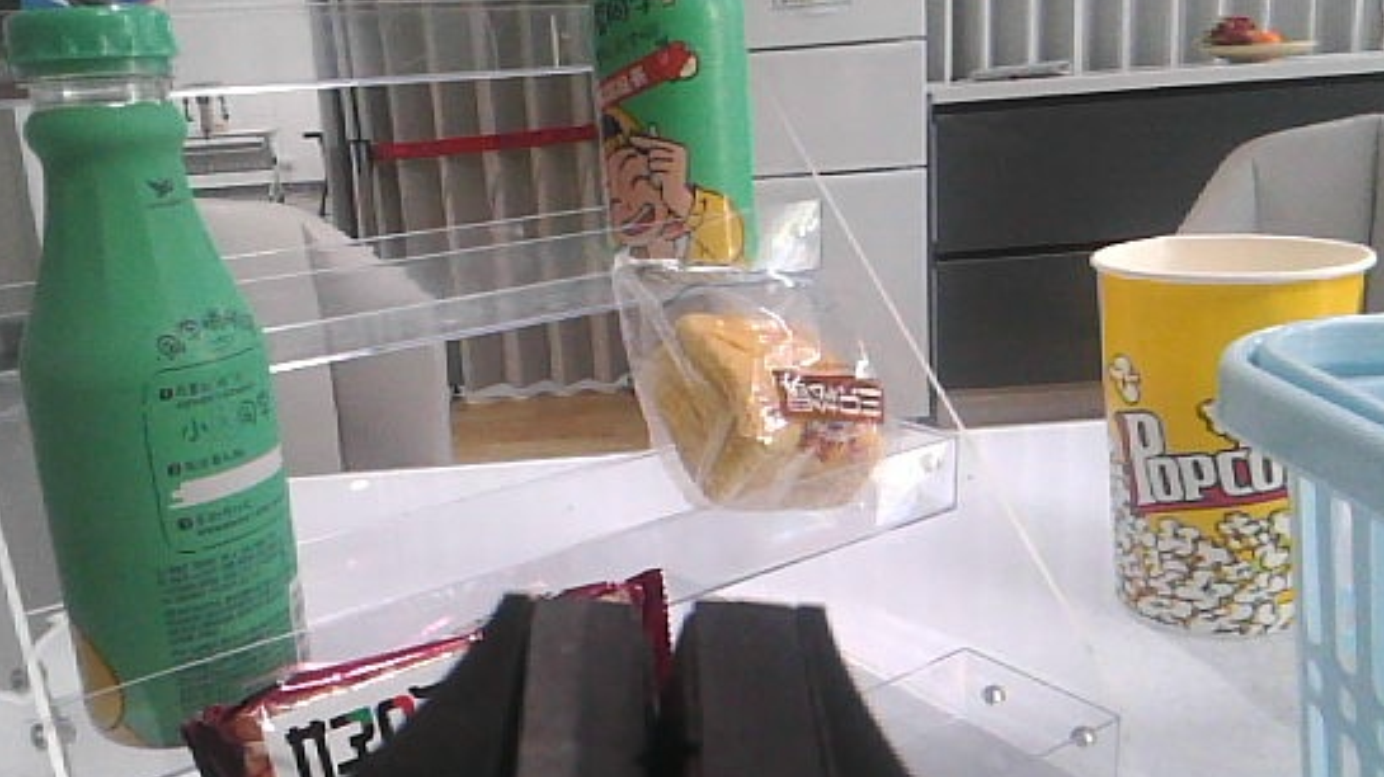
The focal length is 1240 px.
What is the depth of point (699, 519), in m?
0.44
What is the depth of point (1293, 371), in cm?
34.3
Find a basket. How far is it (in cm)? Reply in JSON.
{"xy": [1359, 405], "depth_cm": 31.0}
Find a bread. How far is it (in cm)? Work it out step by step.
Location: (755, 450)
Endpoints: (651, 410), (879, 410)
Size in the image = 879 − 651 = 228 px
Real size ≈ 9.0 cm
Distance = focal length × real size ÷ size in the image = 1240 × 9.0 ÷ 228 = 48.9 cm
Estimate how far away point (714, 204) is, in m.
0.52
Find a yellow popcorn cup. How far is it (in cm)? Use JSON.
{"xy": [1202, 501], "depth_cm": 57.7}
